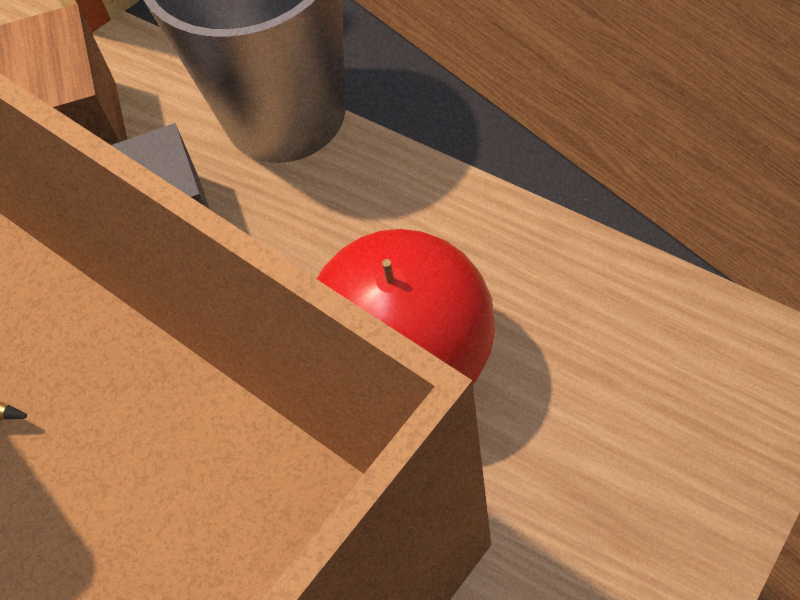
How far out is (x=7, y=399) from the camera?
1.336 ft

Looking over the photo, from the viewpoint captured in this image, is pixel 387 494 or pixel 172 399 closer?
pixel 387 494

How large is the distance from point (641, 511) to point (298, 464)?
10.9 cm

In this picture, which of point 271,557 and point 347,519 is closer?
point 347,519

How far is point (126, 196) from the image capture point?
0.311 metres

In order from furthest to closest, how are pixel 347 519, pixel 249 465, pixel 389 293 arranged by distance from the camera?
pixel 249 465
pixel 389 293
pixel 347 519

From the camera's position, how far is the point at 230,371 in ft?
1.292

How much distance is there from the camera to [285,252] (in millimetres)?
428

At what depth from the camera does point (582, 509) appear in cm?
37.1

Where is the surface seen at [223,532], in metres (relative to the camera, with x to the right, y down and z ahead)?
(-0.056, 0.073, 0.376)

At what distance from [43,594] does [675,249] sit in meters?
0.238

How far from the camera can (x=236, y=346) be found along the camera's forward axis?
0.360 meters

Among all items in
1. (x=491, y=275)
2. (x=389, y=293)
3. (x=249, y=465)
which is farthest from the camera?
(x=491, y=275)

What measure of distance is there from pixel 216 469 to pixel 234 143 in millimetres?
130

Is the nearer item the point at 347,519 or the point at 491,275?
the point at 347,519

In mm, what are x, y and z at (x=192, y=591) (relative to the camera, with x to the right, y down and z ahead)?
(-64, 90, 368)

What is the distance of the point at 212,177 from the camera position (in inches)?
17.62

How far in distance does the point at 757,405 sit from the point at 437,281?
114 mm

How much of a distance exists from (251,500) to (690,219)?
954mm

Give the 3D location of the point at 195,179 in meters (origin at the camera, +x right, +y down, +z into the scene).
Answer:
(-0.071, -0.042, 0.415)

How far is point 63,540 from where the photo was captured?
0.380m

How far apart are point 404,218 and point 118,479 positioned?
13.5 cm

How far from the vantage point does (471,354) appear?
359 millimetres
